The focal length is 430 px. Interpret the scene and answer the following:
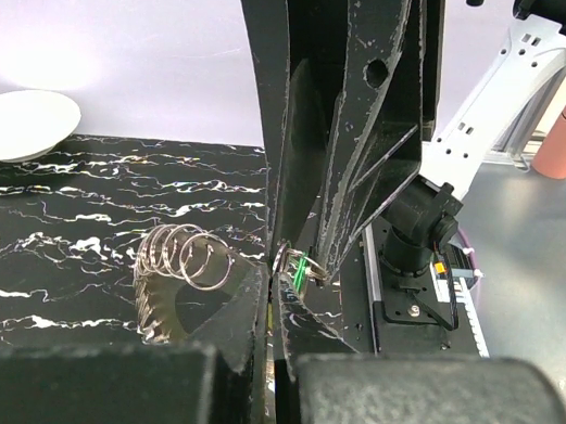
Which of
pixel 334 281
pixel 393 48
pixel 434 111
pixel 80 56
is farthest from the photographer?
pixel 80 56

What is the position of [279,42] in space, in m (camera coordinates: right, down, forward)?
(-0.001, -0.062, 0.158)

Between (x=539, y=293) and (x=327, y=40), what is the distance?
54.0 cm

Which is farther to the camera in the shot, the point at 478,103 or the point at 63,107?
the point at 63,107

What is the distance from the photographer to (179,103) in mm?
786

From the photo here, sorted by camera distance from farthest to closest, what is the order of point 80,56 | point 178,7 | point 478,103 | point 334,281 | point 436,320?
point 80,56
point 178,7
point 334,281
point 436,320
point 478,103

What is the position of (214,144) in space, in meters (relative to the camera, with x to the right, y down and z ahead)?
(-0.123, -0.120, 0.765)

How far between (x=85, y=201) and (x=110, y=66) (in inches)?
10.26

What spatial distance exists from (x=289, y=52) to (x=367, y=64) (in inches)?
1.23

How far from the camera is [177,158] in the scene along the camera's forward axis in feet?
2.394

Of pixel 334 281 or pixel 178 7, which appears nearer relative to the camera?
pixel 334 281

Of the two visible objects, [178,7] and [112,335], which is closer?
[112,335]

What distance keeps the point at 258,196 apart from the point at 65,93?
0.430 metres

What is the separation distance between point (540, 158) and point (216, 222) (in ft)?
1.911

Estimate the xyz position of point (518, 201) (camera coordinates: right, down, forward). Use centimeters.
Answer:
(38.9, -1.8, 70.0)

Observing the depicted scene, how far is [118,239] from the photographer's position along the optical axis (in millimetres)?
589

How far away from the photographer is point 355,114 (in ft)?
0.488

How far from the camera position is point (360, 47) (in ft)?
0.465

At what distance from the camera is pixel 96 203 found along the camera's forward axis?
639 mm

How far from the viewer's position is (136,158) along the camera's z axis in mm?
723

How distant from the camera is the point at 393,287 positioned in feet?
1.782

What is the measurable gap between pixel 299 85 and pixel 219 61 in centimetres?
60.4

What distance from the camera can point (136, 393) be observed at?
0.032 metres
